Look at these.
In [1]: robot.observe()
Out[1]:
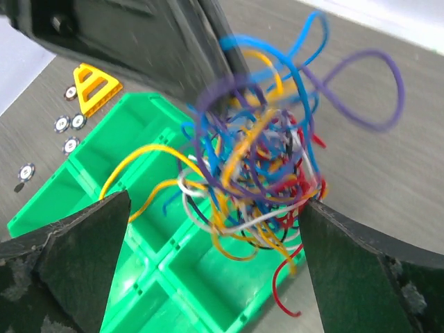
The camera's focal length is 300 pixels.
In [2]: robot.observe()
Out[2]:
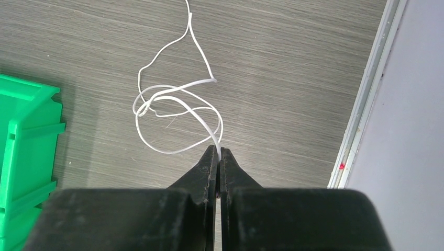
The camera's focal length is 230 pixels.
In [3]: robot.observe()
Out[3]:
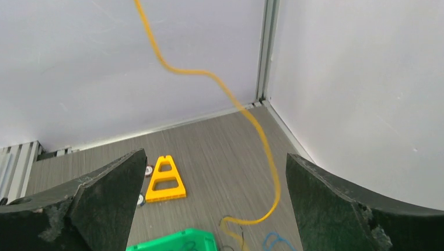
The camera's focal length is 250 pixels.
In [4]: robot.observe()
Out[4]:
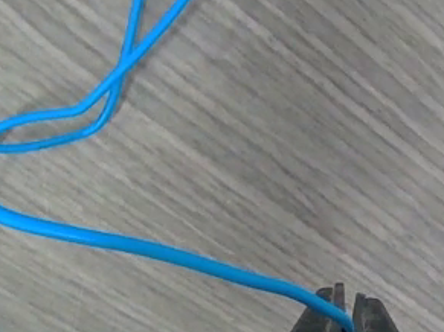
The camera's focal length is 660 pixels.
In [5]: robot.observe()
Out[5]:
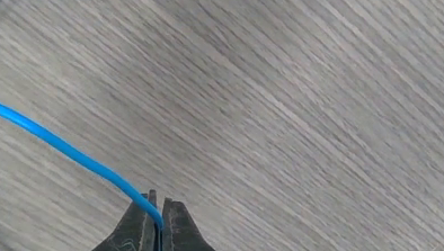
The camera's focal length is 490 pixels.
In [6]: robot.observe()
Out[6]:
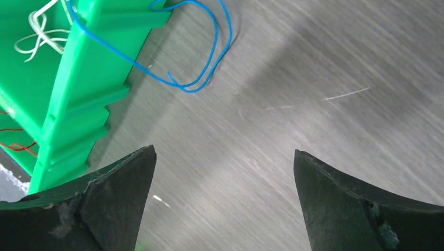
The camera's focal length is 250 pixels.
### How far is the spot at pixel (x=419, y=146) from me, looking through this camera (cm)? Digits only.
16.3

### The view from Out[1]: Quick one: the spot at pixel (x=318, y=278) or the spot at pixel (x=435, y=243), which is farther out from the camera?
spot at pixel (x=435, y=243)

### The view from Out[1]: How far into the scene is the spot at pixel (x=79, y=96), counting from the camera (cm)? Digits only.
60.9

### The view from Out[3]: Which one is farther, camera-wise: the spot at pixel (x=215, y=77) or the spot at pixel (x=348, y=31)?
spot at pixel (x=215, y=77)

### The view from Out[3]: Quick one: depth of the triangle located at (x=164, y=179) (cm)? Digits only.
63.4

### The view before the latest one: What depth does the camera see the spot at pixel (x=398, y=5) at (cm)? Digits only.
19.3

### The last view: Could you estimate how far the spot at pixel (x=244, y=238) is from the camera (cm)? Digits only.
27.4

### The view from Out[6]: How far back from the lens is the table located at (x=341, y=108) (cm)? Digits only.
17.5

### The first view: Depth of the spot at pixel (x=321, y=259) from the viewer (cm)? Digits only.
11.6

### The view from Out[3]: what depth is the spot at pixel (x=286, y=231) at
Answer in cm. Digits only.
54.4

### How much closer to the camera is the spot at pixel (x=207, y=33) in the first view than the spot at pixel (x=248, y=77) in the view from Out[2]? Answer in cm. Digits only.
21.3

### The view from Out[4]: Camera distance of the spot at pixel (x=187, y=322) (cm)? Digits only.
17.2

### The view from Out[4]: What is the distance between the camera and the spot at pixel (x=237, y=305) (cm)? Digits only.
17.2

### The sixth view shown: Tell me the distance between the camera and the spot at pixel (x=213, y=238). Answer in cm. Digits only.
29.7

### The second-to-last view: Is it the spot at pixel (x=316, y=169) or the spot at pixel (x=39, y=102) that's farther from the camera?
spot at pixel (x=316, y=169)

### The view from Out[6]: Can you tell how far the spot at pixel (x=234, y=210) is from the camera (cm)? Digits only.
26.2

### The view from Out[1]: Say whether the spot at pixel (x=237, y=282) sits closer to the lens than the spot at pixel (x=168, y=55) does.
No

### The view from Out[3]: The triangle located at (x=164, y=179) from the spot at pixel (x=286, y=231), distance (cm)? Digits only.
31.2

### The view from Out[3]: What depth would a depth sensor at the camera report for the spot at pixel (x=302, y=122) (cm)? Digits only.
70.1

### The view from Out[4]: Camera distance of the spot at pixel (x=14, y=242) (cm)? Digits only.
16.6

